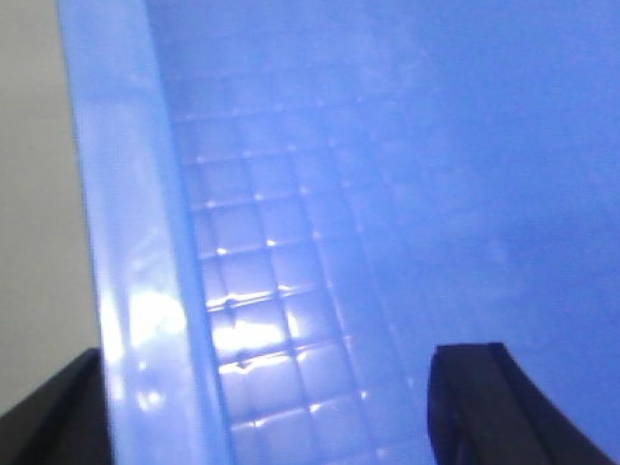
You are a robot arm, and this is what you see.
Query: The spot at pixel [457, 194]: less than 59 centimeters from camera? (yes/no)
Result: yes
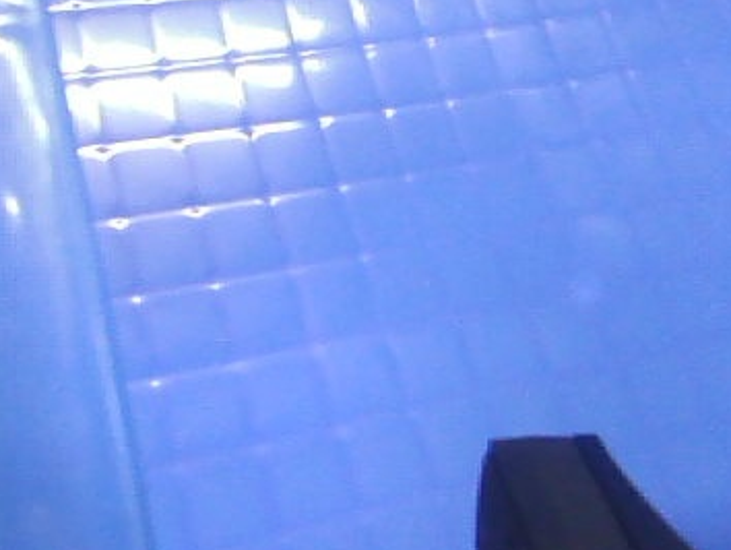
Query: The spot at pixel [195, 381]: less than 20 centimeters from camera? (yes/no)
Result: no
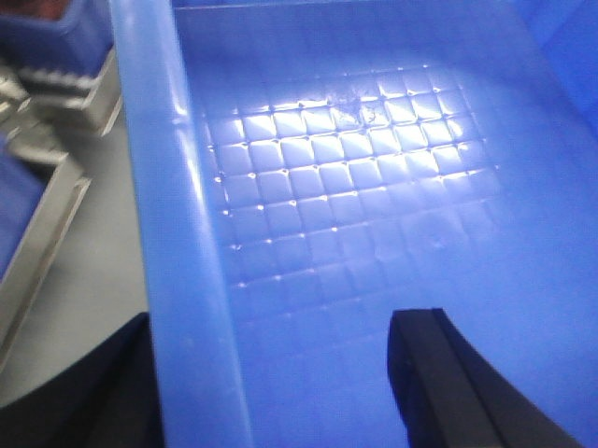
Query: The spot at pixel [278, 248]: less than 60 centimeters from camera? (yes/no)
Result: yes
